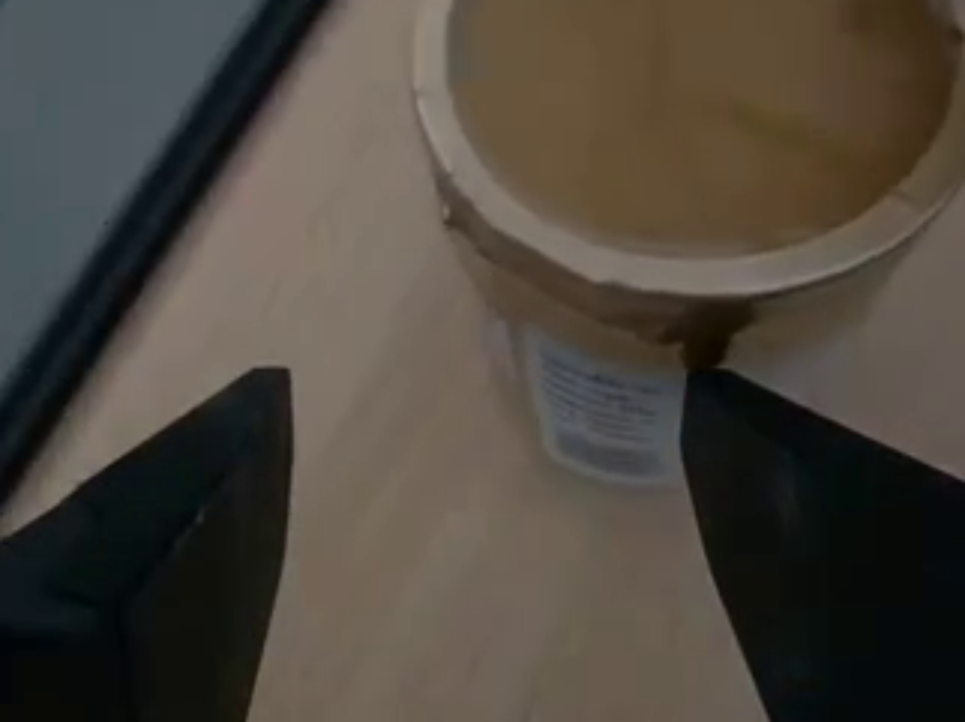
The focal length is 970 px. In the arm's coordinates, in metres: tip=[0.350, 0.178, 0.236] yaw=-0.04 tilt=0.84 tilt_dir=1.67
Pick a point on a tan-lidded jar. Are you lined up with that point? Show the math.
Tan-lidded jar: at (711, 88)
Where the gripper would land, going straight down: (528, 553)
Offset right in the image ≈ 0.027 m
Offset up in the image ≈ 0.030 m
Image right, in the arm's axes = (cos(yaw), sin(yaw)) = (cos(-0.04), sin(-0.04)) = (0.999, -0.040)
Image up, in the arm's axes = (-sin(yaw), cos(yaw)) = (0.040, 0.999)
Move = offset right * image right + offset up * image up = 0.027 * (0.999, -0.040) + 0.030 * (0.040, 0.999) = (0.028, 0.029) m
Target = tip + move = (0.350, 0.178) + (0.028, 0.029) = (0.378, 0.207) m
Distance to move = sqrt(0.028^2 + 0.029^2) = 0.040 m
Lined up (within 0.02 m)? 0.040 >= 0.02, so no
